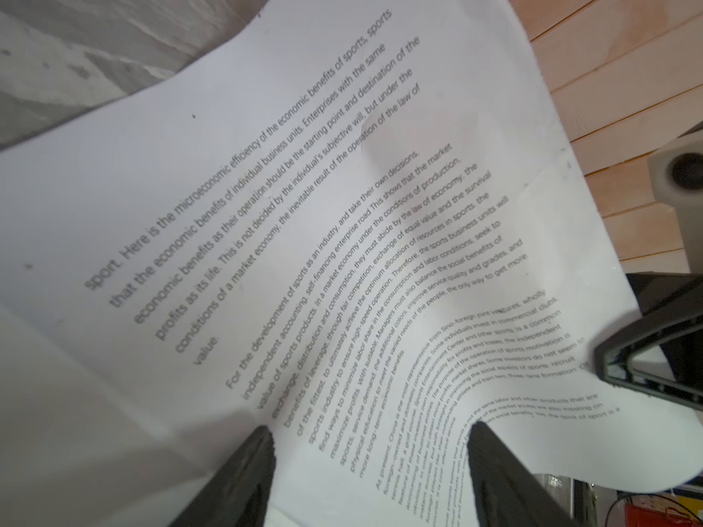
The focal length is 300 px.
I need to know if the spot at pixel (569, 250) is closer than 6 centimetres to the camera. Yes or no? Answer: No
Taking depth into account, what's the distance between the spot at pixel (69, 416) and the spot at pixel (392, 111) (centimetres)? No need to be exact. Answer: That's roughly 13 centimetres.
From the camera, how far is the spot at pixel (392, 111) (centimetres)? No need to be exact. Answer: That's 13 centimetres.
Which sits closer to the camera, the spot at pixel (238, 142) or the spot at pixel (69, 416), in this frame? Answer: The spot at pixel (69, 416) is nearer the lens.
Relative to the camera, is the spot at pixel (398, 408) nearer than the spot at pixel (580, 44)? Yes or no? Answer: Yes
